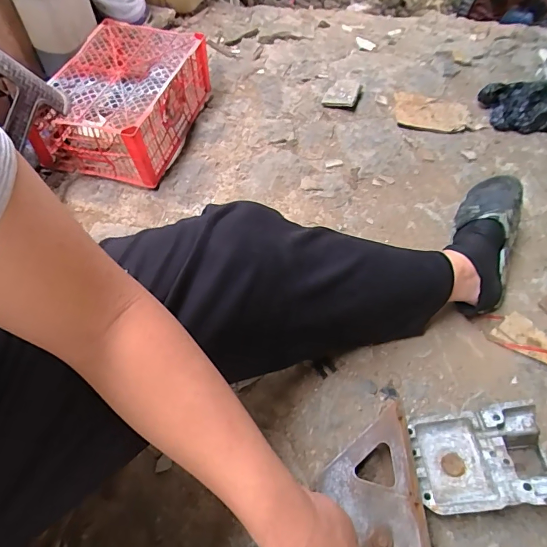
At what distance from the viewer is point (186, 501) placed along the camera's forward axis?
1.914 feet

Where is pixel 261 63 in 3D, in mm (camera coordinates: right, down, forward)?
(-34, -586, 1102)

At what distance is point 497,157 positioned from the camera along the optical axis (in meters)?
0.901

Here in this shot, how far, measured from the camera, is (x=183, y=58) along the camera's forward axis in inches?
34.76

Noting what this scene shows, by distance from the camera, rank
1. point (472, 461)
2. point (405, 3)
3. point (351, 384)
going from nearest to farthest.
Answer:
point (472, 461), point (351, 384), point (405, 3)

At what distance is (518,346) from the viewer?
0.690 m

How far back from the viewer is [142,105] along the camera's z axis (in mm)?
797

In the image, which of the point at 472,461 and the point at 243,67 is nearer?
the point at 472,461

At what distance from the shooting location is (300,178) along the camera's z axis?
2.930ft

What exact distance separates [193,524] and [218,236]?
420mm

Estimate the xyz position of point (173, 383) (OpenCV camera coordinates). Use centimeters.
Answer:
(-8.0, 8.8, 31.7)

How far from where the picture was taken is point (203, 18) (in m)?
1.246

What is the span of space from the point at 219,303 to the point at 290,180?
507 mm

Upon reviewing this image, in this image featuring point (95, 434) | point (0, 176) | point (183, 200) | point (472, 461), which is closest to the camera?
point (0, 176)

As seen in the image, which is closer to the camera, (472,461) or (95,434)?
(95,434)

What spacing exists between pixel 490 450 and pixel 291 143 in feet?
2.405

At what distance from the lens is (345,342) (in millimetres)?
605

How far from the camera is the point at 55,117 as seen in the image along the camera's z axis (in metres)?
0.787

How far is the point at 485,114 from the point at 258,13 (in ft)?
2.437

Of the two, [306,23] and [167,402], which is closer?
[167,402]

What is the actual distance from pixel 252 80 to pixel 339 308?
30.88 inches

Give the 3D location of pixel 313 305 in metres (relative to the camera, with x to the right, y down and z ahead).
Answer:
(0.054, 0.043, 0.531)

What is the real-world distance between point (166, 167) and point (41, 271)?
69.9 centimetres
